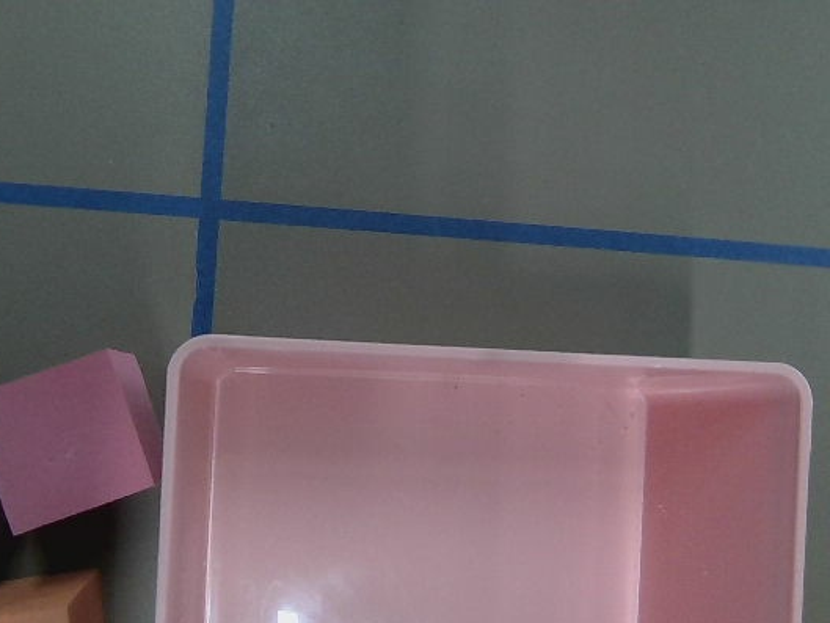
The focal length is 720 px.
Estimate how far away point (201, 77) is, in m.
0.360
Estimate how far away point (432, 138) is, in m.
0.371
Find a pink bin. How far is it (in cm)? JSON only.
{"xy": [433, 550], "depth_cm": 36.9}
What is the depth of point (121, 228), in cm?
35.7
